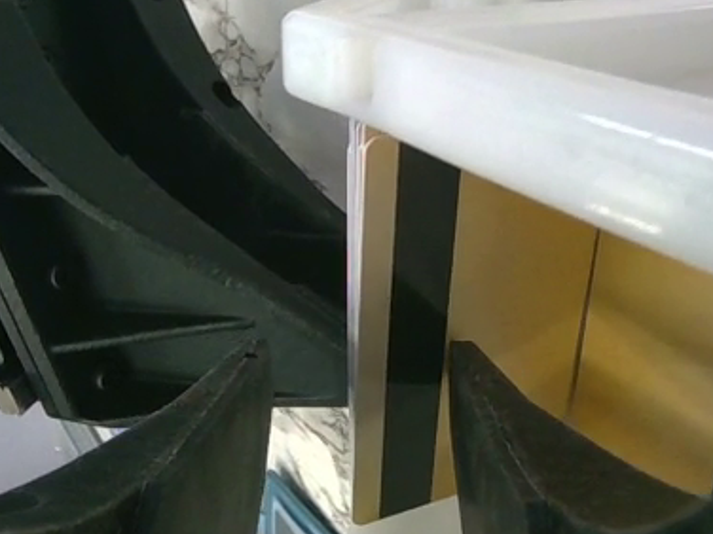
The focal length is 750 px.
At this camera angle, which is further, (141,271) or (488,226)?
(141,271)

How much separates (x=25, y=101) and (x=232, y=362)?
0.071m

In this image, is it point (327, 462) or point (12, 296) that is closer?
point (12, 296)

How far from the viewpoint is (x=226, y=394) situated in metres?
0.112

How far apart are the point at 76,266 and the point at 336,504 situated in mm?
168

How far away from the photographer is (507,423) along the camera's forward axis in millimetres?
98

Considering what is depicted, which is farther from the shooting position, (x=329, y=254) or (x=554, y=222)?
(x=329, y=254)

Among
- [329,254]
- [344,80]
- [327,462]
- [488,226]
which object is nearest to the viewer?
[344,80]

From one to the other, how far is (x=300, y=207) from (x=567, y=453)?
0.116 m

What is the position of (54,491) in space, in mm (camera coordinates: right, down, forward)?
(-31, 23, 78)

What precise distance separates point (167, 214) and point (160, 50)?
0.048 metres

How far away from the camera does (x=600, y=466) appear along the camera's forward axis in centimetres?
8.2

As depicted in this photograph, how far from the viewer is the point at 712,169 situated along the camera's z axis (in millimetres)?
61

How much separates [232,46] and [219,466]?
0.682 feet

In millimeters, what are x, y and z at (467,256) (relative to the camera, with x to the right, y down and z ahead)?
(20, -2, 134)

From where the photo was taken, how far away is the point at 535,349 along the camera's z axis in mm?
154

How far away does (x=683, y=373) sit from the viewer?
0.142m

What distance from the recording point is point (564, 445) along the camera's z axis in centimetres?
8.9

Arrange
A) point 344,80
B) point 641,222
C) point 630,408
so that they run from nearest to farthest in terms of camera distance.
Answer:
point 641,222 → point 344,80 → point 630,408

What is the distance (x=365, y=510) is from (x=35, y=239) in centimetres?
9.5

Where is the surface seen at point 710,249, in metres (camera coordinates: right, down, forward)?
(0.031, -0.002, 0.063)

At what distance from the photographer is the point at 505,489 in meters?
0.075

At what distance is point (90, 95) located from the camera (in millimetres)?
190
